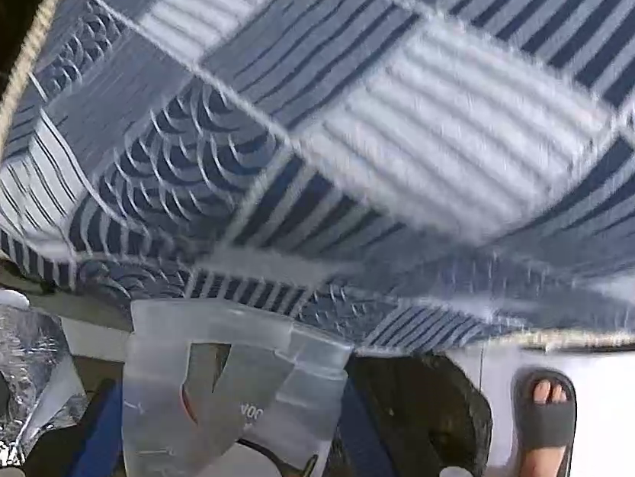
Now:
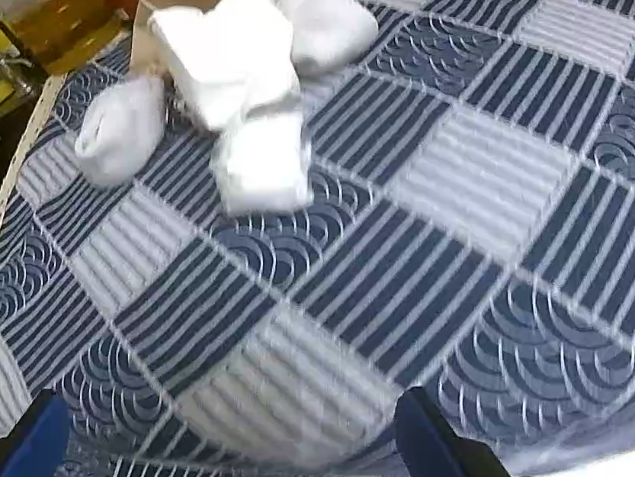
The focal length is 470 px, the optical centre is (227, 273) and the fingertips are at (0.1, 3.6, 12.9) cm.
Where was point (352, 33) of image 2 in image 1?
out of view
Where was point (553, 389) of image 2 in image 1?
out of view
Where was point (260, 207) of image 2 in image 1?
out of view
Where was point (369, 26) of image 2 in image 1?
out of view
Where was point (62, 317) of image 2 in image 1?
[128, 80]
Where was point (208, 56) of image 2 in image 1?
out of view
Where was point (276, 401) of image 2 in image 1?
[444, 123]
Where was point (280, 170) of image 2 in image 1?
out of view
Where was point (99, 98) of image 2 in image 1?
out of view
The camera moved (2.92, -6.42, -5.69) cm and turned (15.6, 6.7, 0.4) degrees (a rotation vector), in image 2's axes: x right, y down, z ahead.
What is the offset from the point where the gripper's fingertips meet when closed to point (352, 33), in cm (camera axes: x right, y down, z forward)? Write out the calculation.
Same point in image 1: out of view, so can't triangulate
Depth ~ 24.7 cm
Right of the camera ~ 7.4 cm
Down from the camera ~ -14.3 cm
From the fingertips = (right, down, depth) - fingertips = (7.4, -14.3, 24.7) - (0.1, 3.6, 12.9) = (7.3, -17.9, 11.8) cm
Between the fingers? no
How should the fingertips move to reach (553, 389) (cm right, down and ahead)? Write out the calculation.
Same point in image 1: out of view, so can't triangulate
Depth ~ 14.4 cm
Right of the camera ~ 12.4 cm
Down from the camera ~ 4.4 cm
From the fingertips = (right, down, depth) - fingertips = (12.4, 4.4, 14.4) - (0.1, 3.6, 12.9) = (12.3, 0.8, 1.5) cm
Between the fingers? no
